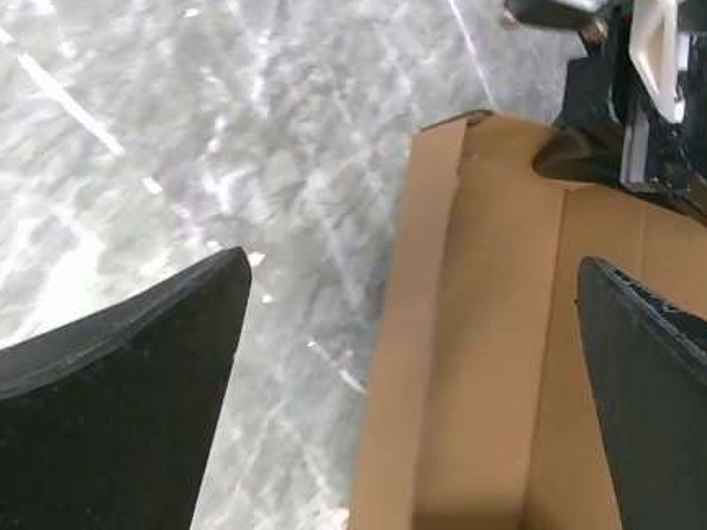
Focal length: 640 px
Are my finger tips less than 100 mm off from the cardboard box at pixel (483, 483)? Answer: no
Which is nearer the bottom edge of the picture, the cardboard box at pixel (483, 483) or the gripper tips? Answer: the cardboard box at pixel (483, 483)
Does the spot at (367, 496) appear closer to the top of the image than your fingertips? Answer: no
